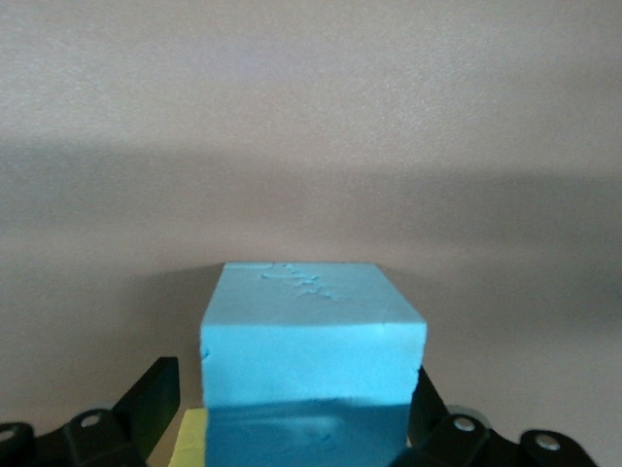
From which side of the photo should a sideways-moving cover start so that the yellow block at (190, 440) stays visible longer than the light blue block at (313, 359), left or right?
right
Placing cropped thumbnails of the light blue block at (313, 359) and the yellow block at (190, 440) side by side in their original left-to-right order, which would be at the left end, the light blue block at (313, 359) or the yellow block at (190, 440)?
the yellow block
